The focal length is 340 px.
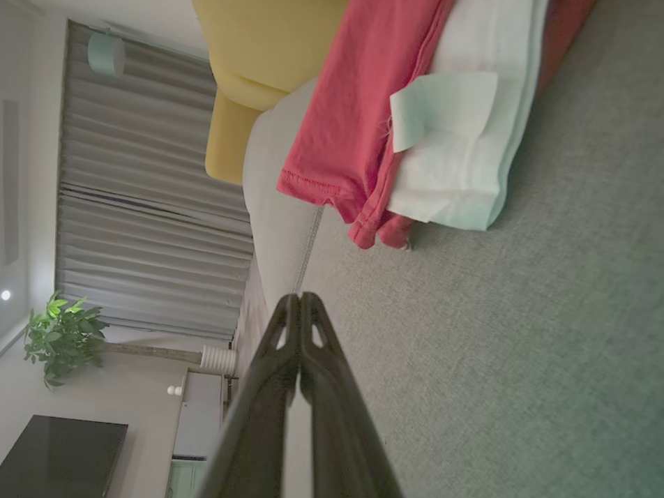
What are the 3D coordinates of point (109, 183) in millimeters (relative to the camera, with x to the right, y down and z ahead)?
(-2233, -670, 3285)

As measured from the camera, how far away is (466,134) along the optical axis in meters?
0.16

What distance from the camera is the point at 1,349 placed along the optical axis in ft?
9.28

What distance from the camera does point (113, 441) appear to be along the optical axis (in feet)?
7.58

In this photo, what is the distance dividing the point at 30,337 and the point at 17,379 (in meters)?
0.37

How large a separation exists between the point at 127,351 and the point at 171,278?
0.91 m

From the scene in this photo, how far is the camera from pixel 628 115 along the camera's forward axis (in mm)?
122

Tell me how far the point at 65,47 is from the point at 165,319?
2818 mm

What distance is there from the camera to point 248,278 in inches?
150.32

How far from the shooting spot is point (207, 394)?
9.106ft

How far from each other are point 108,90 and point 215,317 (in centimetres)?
256.9

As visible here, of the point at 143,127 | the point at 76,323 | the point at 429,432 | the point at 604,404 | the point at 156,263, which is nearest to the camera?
the point at 604,404

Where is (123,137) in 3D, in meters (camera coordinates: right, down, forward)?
(-2.009, -1.085, 3.196)

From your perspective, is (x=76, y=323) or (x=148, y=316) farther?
(x=148, y=316)

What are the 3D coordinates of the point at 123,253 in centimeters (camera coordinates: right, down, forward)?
(-225.9, 4.2, 352.8)

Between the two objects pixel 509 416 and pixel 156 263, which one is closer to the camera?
pixel 509 416

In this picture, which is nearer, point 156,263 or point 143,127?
point 143,127

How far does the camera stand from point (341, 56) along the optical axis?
225 millimetres

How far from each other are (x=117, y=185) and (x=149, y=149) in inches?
19.45

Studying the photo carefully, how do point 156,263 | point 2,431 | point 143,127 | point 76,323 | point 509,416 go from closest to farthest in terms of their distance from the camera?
point 509,416, point 2,431, point 76,323, point 143,127, point 156,263

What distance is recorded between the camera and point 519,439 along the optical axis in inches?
4.98

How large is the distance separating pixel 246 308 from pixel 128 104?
7.463ft

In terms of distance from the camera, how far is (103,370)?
3.00 meters
